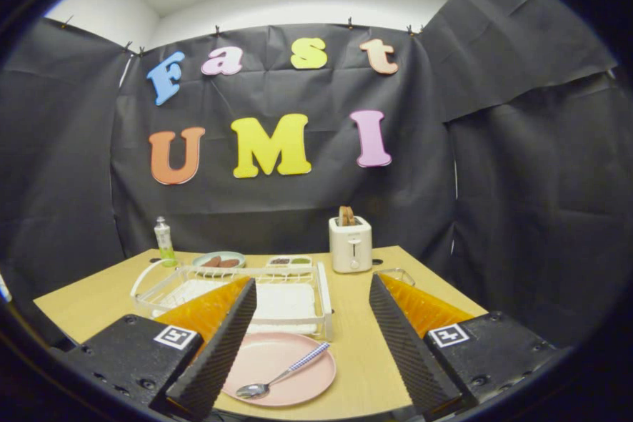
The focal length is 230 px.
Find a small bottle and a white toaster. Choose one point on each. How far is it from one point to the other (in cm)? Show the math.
Small bottle: pixel (163, 241), depth ≈ 67.6 cm
White toaster: pixel (351, 243), depth ≈ 65.3 cm
Gap in the image plane ≈ 65.1 cm
Depth gap = 67.6 - 65.3 = 2.3 cm
Total distance = √(gap in the image plane² + depth gap²) = √(65.1² + 2.3²) = 65.1 cm
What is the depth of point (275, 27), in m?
0.973
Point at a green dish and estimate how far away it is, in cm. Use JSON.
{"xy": [218, 259], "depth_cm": 77.7}
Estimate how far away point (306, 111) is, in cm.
99.7
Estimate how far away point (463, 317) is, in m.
0.074
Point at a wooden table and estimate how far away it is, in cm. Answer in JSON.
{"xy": [361, 348], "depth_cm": 29.8}
